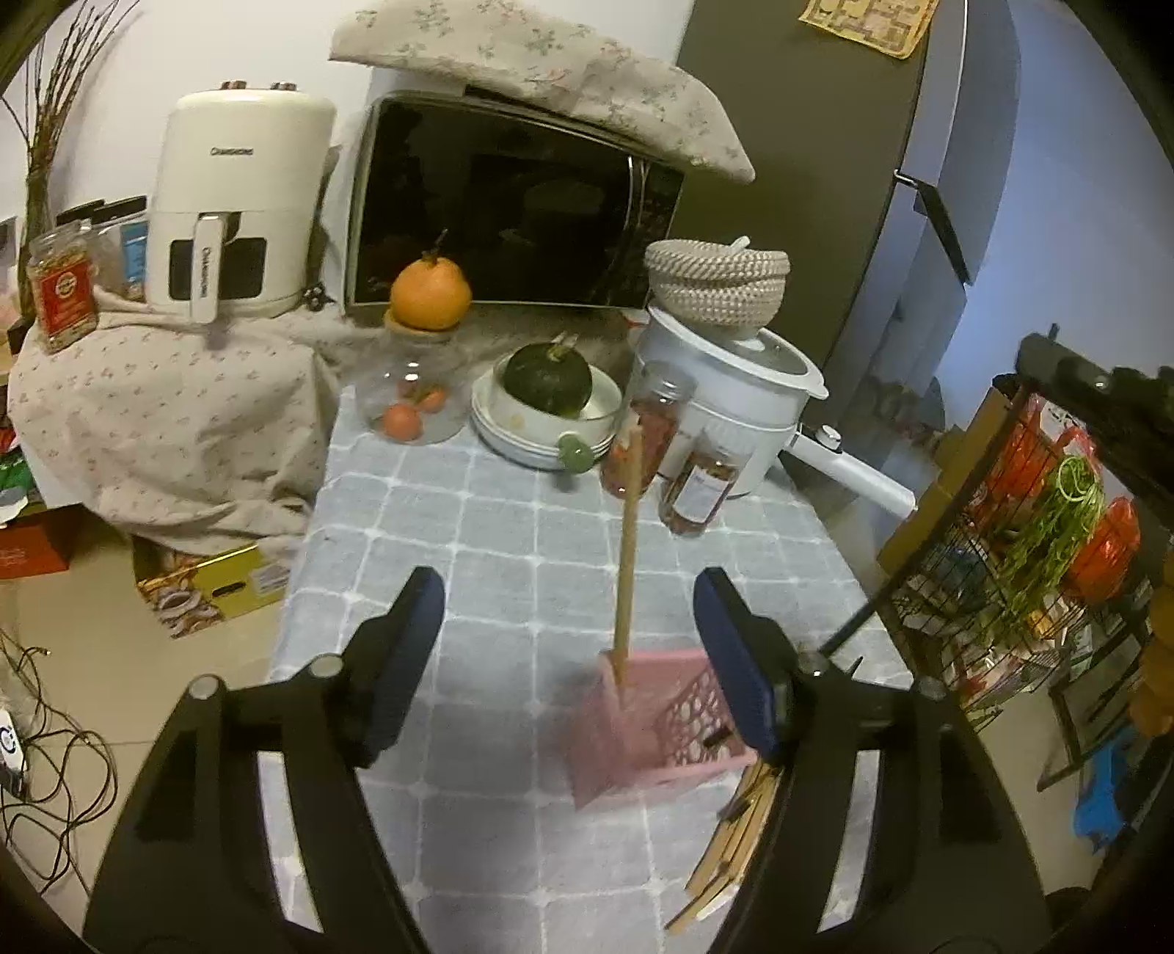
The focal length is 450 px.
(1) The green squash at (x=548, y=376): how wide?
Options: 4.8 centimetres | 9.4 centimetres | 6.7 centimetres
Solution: 9.4 centimetres
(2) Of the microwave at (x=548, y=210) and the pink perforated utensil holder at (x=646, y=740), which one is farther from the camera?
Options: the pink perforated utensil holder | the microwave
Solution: the microwave
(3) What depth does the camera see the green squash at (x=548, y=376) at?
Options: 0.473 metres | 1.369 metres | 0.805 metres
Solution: 0.473 metres
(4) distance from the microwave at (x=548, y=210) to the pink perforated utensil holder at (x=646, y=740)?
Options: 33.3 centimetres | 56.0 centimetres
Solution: 56.0 centimetres
